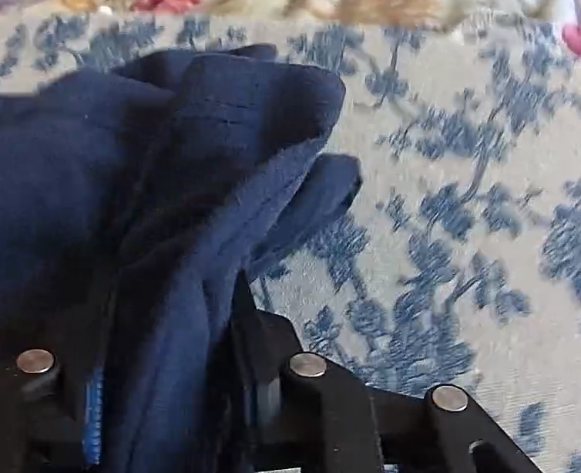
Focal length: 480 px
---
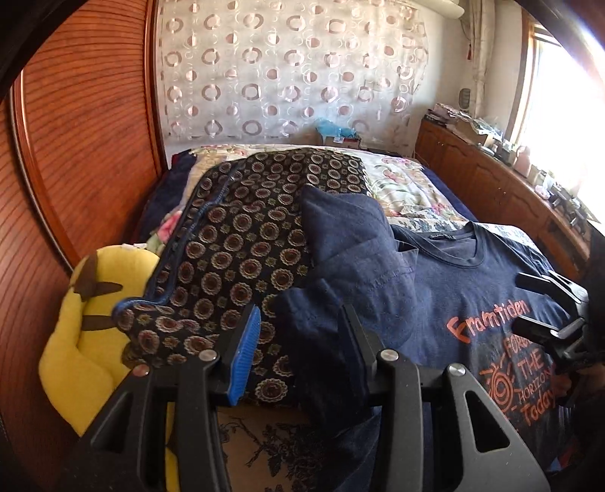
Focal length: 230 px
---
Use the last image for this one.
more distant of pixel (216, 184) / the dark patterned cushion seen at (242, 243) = Pixel (216, 184).
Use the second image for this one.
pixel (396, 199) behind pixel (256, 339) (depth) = 83.0 centimetres.
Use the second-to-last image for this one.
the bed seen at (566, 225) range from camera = 14.6 centimetres.
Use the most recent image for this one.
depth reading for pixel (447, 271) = 26.6 centimetres.
